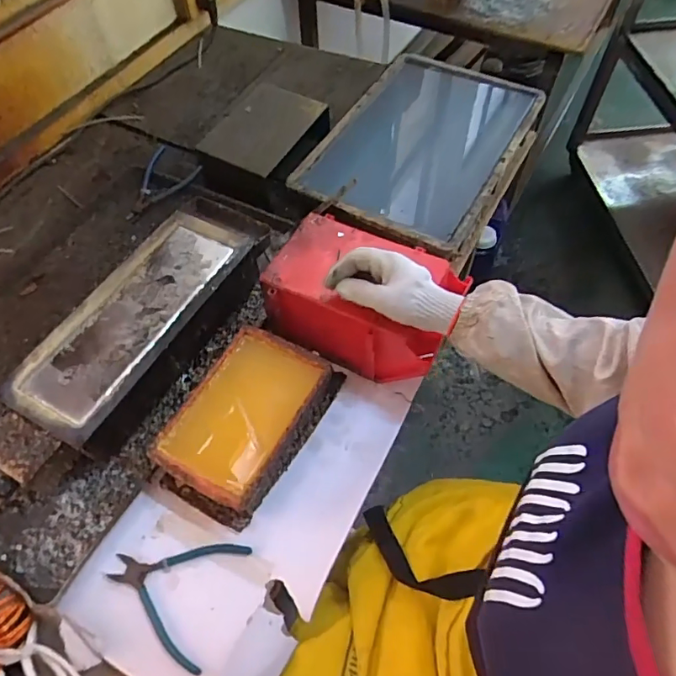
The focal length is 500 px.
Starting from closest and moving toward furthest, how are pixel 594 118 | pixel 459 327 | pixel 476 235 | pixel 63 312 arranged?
pixel 459 327 → pixel 63 312 → pixel 476 235 → pixel 594 118

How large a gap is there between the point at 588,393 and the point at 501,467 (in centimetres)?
98.6

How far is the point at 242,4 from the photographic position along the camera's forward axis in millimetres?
1194

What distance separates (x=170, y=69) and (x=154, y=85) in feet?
0.22

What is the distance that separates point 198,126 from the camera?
995 mm

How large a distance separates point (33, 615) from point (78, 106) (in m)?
0.91

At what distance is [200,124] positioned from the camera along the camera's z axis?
100.0 centimetres

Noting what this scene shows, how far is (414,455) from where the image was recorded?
141.7 cm

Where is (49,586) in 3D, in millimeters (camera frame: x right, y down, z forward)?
(-313, 269, 544)

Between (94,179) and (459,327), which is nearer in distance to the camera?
(459,327)

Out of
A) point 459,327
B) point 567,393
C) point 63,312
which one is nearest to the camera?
point 567,393

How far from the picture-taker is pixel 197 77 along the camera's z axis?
108.0cm

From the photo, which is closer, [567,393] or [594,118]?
[567,393]

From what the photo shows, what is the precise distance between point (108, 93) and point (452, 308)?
34.80 inches

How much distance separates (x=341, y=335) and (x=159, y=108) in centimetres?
69.6

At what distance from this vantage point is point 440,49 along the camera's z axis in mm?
2035

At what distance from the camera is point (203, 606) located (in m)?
0.53

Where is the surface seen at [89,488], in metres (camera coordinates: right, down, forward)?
(-0.297, 0.179, 0.600)

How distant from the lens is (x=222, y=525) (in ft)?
1.88

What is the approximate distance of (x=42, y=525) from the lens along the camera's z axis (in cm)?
58.2

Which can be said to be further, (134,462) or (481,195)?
(481,195)

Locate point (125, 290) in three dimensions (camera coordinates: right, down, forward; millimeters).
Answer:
(-279, -62, 661)

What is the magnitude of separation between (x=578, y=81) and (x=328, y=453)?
5.270 ft
